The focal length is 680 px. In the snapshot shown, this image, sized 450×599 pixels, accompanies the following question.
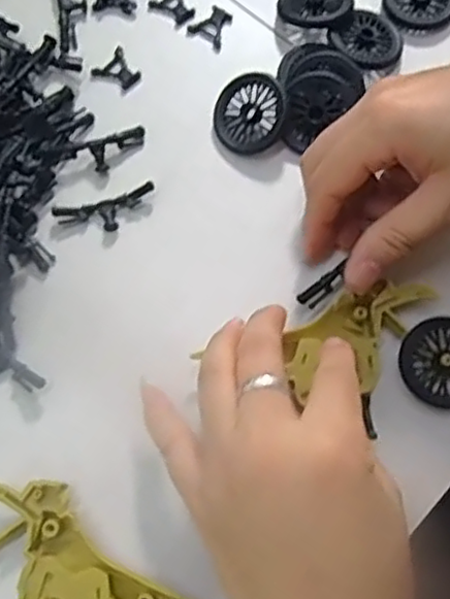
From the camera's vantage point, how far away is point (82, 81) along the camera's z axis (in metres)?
0.35

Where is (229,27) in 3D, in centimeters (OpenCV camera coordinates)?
(0.2, -14.2, 35.5)

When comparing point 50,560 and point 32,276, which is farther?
point 32,276

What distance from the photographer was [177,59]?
0.35m

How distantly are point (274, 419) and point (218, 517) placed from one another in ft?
0.13

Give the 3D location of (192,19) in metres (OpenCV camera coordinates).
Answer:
(-0.017, -0.147, 0.357)

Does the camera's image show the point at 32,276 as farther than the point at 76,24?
No

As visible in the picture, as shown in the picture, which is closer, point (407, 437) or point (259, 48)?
point (407, 437)

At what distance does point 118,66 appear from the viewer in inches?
13.74

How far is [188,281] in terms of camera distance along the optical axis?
31.8 cm

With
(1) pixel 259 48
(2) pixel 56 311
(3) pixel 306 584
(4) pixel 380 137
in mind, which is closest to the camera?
(3) pixel 306 584

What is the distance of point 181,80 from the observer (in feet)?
1.12

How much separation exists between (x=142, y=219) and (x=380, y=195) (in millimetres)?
111

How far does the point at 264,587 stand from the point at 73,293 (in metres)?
0.16

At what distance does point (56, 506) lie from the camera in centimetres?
27.4

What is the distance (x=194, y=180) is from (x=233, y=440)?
0.482 ft

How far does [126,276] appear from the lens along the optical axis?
0.32 meters

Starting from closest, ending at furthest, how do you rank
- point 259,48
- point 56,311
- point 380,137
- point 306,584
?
point 306,584
point 380,137
point 56,311
point 259,48

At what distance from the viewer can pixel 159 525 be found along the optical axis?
0.909 ft

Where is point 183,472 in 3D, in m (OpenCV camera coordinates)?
(-0.015, 0.064, 0.250)

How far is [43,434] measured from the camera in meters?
0.29

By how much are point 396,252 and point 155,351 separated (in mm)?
114

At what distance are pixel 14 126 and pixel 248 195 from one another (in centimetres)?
11.8
